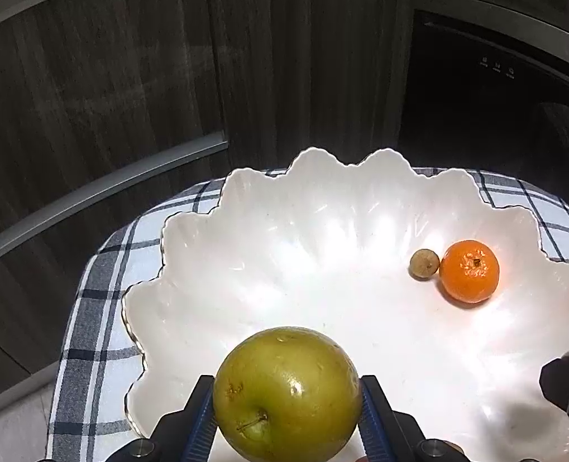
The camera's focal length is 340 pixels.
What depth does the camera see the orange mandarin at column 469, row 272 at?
0.212 m
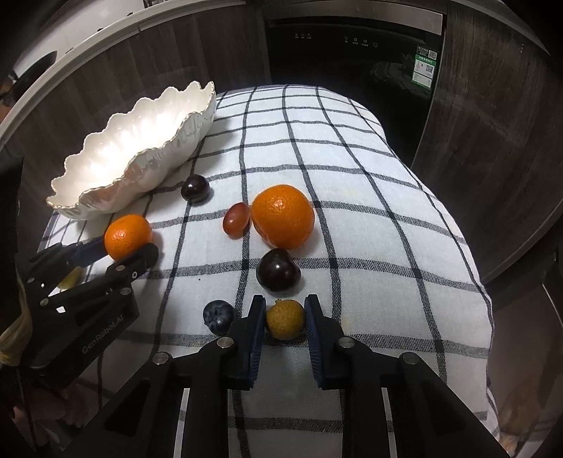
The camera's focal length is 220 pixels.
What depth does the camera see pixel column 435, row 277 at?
0.124 m
